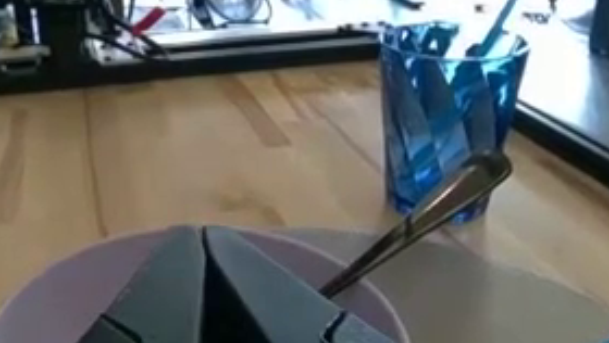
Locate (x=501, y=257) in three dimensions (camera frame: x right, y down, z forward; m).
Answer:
(0.112, 0.050, 0.455)

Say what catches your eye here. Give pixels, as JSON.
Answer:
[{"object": "bowl", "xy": [42, 333]}]

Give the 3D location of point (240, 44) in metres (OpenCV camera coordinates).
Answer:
(-0.075, -0.146, 0.816)

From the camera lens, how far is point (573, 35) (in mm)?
4037

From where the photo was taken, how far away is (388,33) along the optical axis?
0.49 metres

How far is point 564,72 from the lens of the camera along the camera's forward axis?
350.9 centimetres

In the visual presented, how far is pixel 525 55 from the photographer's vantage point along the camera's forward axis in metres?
0.46

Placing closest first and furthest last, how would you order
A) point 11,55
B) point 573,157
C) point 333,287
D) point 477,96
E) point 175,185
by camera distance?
point 333,287
point 477,96
point 175,185
point 573,157
point 11,55

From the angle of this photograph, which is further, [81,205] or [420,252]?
[81,205]

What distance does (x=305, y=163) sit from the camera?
0.56 m

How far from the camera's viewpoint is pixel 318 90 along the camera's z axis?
2.383ft

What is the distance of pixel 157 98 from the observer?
69.2 centimetres

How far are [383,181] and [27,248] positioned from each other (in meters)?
0.26

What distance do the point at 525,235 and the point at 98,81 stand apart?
0.45 meters

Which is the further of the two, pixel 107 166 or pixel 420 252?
pixel 107 166

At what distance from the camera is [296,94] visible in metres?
0.71

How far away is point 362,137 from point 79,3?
315 mm

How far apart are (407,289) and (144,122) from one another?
1.038 feet
